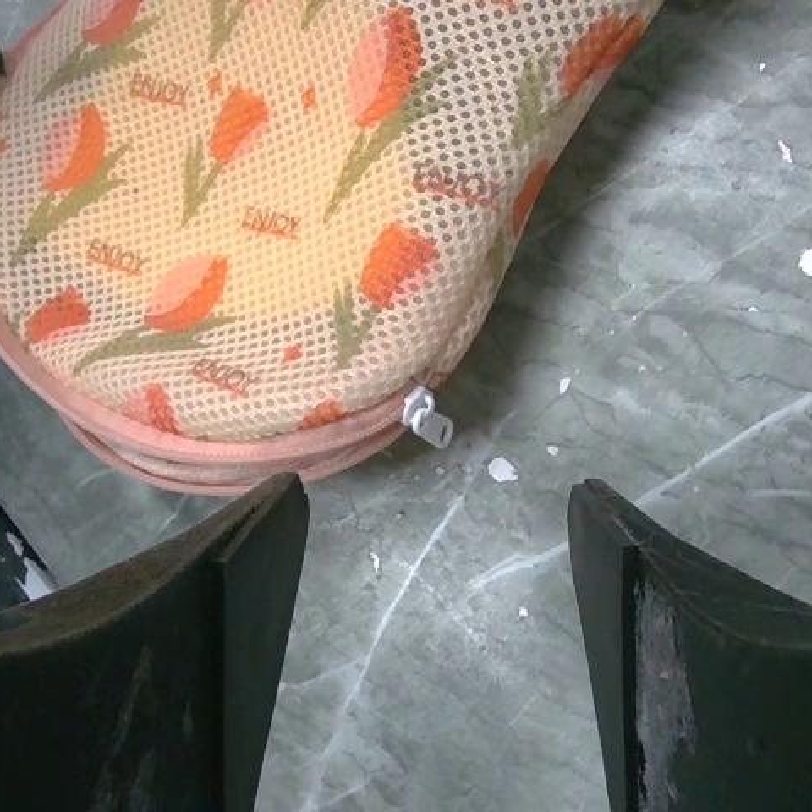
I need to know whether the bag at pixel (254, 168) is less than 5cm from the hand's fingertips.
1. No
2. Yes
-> 1
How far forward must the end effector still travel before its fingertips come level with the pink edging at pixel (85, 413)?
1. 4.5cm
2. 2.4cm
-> 1
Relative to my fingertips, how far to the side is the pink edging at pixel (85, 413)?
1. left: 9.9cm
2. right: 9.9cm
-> 1
